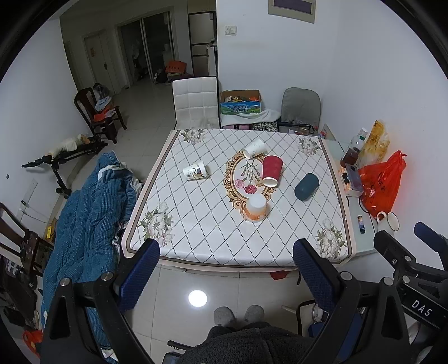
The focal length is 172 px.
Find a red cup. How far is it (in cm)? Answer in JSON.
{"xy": [272, 170], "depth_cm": 65.0}
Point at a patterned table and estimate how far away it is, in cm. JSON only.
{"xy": [207, 232], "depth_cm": 57.1}
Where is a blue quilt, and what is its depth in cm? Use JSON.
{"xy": [86, 212], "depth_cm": 93.4}
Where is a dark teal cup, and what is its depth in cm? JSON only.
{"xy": [307, 186], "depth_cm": 60.7}
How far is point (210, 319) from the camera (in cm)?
92.9
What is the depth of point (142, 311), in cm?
92.4
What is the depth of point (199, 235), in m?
0.564
